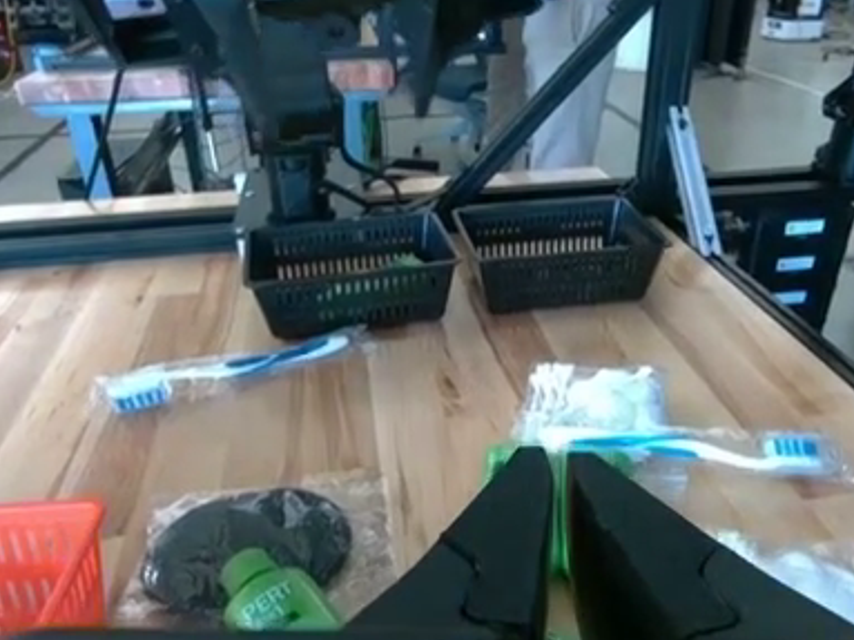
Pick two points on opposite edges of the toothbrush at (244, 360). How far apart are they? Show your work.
True size: about 16.8 cm
Opposite edges: (109, 399), (352, 330)
Apparent size = sqrt((352 - 109)^2 + (399 - 330)^2) = 253 px
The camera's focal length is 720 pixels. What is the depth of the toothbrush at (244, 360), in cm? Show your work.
Depth = focal length * true size / apparent size = 720 * 16.8 / 253 = 47.8 cm
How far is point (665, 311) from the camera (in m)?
0.58
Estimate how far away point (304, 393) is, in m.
0.48
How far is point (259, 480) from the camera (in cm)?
40.4
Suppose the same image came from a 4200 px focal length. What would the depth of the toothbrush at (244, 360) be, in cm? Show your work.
Depth = focal length * true size / apparent size = 4200 * 16.8 / 253 = 278.9 cm
